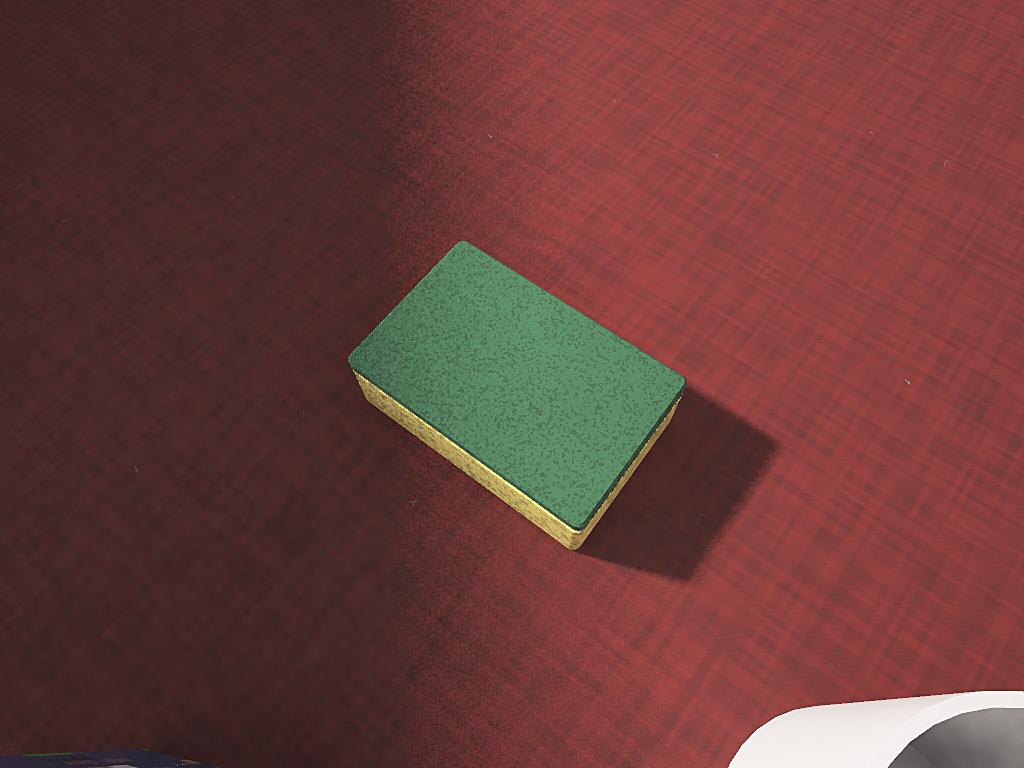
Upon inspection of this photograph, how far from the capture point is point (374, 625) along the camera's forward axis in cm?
23.6

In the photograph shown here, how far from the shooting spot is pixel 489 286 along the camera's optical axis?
0.255 metres

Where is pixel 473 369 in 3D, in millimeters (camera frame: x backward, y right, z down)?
(-241, -13, -5)

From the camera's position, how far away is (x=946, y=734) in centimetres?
18.9

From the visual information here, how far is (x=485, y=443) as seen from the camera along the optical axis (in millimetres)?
229

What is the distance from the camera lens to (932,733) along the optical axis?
19.5 cm

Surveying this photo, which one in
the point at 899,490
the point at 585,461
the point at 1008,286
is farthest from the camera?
the point at 1008,286

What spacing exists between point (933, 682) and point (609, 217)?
20.6 cm

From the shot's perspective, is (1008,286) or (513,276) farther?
(1008,286)

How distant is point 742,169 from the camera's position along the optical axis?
0.318 meters

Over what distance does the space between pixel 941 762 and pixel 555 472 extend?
138mm

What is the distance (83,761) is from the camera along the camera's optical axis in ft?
0.577

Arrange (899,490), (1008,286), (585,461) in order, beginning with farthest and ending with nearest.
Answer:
1. (1008,286)
2. (899,490)
3. (585,461)

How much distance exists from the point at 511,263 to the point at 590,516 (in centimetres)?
12.3

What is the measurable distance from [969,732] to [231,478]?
236mm

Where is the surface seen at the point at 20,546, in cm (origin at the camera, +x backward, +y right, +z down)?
(-24.9, -17.1, 5.7)

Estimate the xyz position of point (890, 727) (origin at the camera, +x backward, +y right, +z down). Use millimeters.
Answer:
(-141, 74, 67)

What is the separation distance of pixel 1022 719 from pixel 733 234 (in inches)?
7.99

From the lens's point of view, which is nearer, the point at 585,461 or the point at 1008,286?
the point at 585,461

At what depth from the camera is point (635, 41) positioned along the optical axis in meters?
0.355

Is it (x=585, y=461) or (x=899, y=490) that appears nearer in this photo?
(x=585, y=461)

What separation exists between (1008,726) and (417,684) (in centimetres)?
15.8

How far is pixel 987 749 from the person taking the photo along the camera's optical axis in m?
0.180
